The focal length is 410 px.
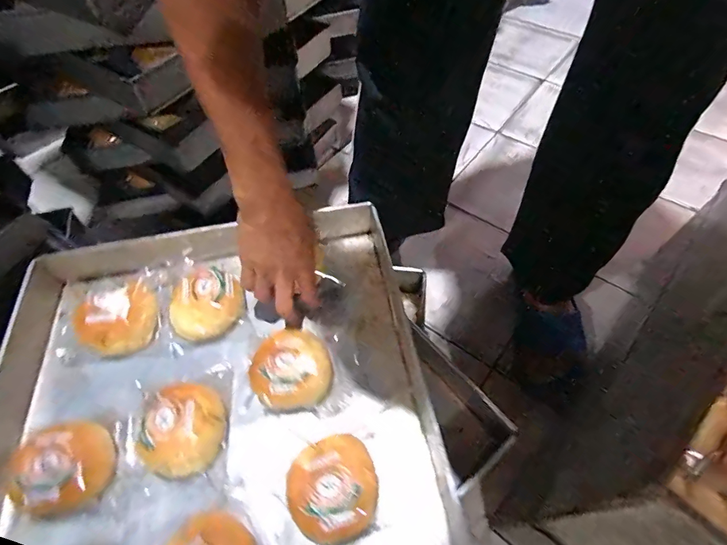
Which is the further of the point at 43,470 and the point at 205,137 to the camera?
the point at 205,137

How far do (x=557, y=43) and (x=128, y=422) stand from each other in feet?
5.195

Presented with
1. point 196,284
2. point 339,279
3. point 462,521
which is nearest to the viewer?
point 462,521

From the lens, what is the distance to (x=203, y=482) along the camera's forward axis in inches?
16.62

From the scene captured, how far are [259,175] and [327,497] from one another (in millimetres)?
313

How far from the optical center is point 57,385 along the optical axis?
0.496 m

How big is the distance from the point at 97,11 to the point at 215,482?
0.577 m

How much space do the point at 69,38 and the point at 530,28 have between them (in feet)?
4.567

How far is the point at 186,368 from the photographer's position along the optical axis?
501 mm

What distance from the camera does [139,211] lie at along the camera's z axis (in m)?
0.878

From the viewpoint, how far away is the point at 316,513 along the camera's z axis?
36.9cm

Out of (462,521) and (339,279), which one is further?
(339,279)

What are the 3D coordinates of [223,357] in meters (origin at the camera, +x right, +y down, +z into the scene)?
(-0.177, 0.107, 0.515)

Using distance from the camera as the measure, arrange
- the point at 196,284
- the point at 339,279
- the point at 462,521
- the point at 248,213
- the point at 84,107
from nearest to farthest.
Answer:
1. the point at 462,521
2. the point at 248,213
3. the point at 196,284
4. the point at 339,279
5. the point at 84,107

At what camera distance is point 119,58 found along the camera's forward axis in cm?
65.3

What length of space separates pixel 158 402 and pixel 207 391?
0.049 m

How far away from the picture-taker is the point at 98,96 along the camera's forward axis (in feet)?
2.223

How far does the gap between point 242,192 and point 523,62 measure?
53.52 inches

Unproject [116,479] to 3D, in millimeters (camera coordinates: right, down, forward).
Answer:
(-259, 216, 425)

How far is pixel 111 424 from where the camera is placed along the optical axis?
450 mm

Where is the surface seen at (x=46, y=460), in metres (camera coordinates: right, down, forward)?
(-0.308, 0.183, 0.394)

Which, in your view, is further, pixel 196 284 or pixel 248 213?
pixel 196 284

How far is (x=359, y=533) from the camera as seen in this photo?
383 millimetres
